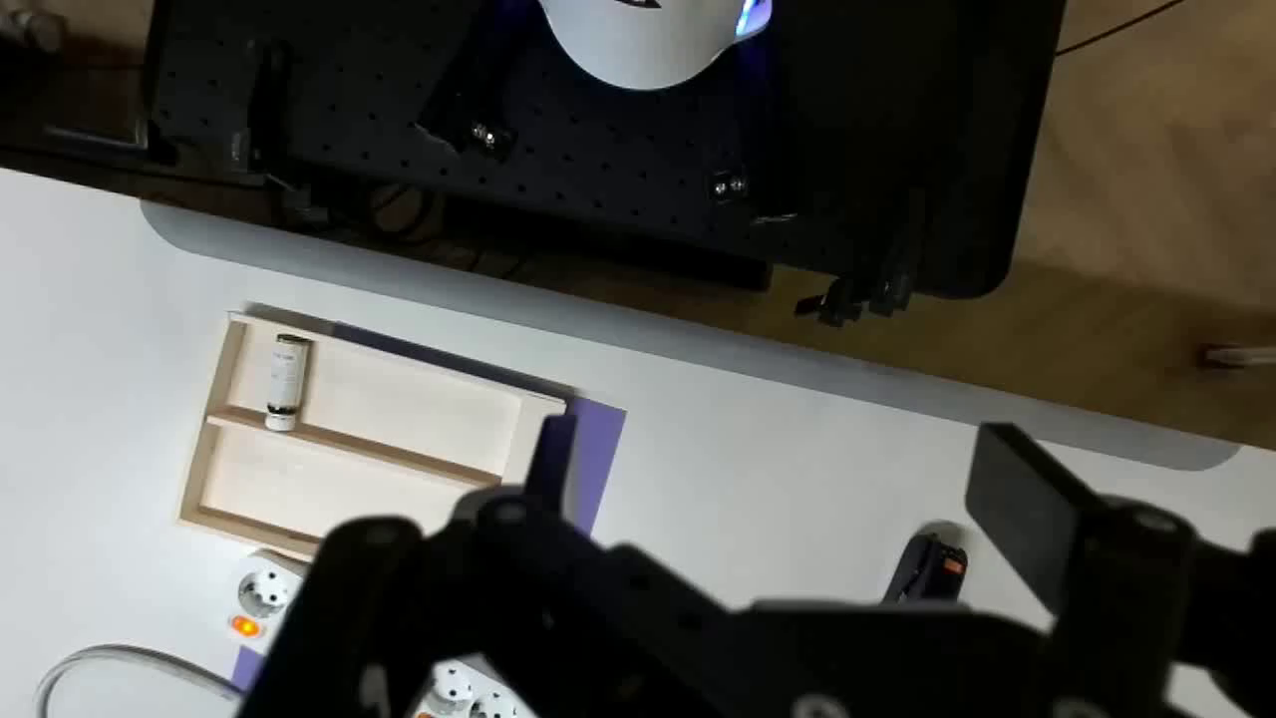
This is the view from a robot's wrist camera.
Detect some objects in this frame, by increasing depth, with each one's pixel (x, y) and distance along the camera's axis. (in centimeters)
small white bottle: [289, 355], 59.8 cm
black handheld tool: [928, 568], 60.1 cm
black perforated platform: [804, 145], 60.8 cm
white power strip: [262, 587], 61.3 cm
wooden tray: [378, 432], 61.9 cm

